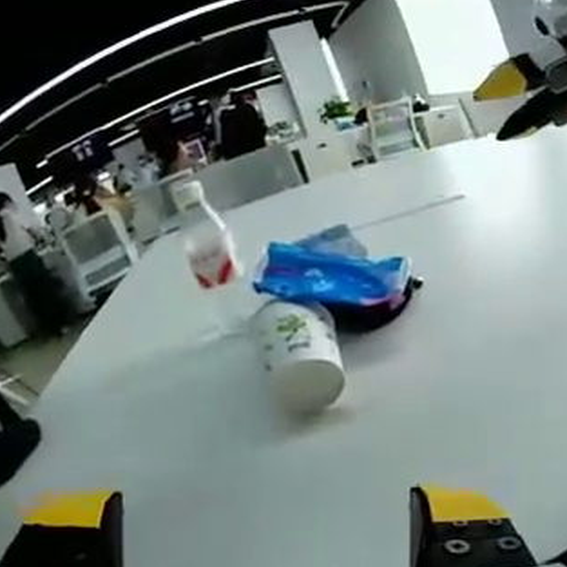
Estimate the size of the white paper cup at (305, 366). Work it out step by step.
Real span ≈ 9.1 cm
Opposite edges: (284, 301), (320, 409)
Apparent span = √((320 - 284)² + (409 - 301)²) = 114 px
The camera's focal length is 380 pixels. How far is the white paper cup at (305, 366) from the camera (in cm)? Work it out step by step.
Depth = focal length · real span / apparent span = 380 · 9.1 / 114 = 30.3 cm
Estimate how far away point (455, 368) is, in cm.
26.7
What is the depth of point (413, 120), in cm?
297.7
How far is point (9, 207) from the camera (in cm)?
291.0
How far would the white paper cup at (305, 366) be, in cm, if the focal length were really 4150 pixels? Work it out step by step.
Depth = focal length · real span / apparent span = 4150 · 9.1 / 114 = 331.3 cm
